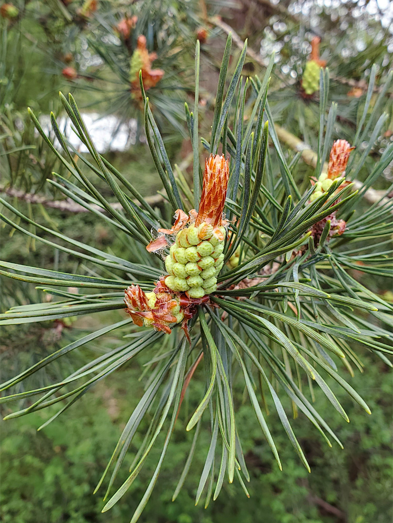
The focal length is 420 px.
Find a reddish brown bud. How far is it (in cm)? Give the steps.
Position in the image: (214, 191)
Edge pixels: (209, 223), (218, 154)
Size in the image = √((218 − 209)² + (223 − 154)²) = 70 px
Physical size ≈ 1.7 cm
Depth = focal length × physical size ÷ size in the image = 420 × 1.7 ÷ 70 = 10.2 cm
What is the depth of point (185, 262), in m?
0.116
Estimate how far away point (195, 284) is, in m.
0.119
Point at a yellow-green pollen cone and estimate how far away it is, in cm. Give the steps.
Position in the image: (198, 237)
Edge pixels: (183, 291), (221, 155)
Size in the image = √((221 − 183)² + (291 − 155)²) = 141 px
Physical size ≈ 3.8 cm
Depth = focal length × physical size ÷ size in the image = 420 × 3.8 ÷ 141 = 11.3 cm
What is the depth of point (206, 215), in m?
0.109
